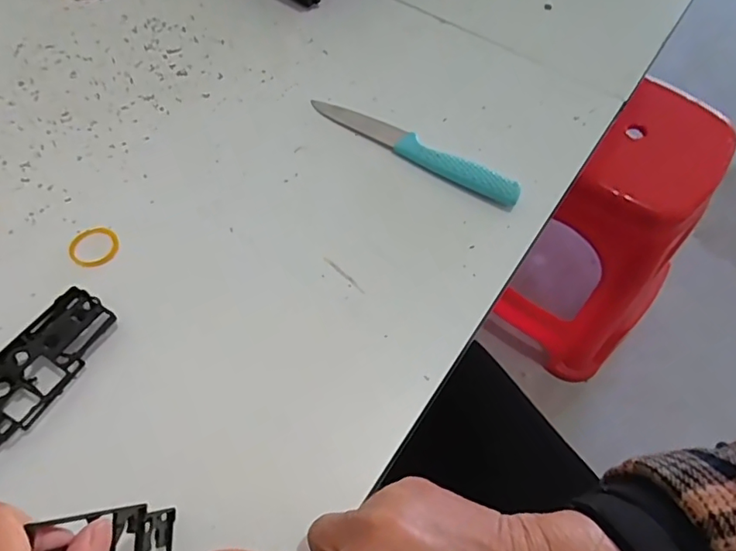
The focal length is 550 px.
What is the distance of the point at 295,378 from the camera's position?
39.0cm

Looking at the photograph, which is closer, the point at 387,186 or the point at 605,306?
the point at 387,186

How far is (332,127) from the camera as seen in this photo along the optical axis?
1.455 ft

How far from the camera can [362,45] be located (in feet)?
1.618

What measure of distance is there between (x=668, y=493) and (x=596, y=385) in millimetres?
1133

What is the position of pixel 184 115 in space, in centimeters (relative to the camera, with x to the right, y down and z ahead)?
(-14.9, -13.0, 44.5)

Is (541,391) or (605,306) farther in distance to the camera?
(541,391)

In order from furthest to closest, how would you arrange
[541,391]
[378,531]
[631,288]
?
[541,391] → [631,288] → [378,531]

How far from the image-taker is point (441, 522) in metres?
0.240

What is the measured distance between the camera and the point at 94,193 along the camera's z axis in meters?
0.405

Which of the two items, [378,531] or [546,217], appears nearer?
[378,531]

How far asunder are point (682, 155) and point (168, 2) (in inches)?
29.59

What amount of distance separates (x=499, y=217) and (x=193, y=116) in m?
0.257

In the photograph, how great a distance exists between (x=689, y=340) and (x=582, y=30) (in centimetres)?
97.4

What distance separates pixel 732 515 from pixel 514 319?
876mm

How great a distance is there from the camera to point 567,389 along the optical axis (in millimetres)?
1149

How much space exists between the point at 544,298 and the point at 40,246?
3.910ft

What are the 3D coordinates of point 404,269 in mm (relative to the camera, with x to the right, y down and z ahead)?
(26, -4, 391)

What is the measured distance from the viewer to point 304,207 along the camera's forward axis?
1.337 feet

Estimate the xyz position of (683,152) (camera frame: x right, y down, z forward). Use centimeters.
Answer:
(48.7, -18.9, 84.6)

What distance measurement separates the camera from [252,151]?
427mm

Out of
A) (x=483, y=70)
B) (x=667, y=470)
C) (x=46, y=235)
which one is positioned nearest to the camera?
(x=667, y=470)

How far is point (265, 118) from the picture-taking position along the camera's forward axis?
17.57 inches
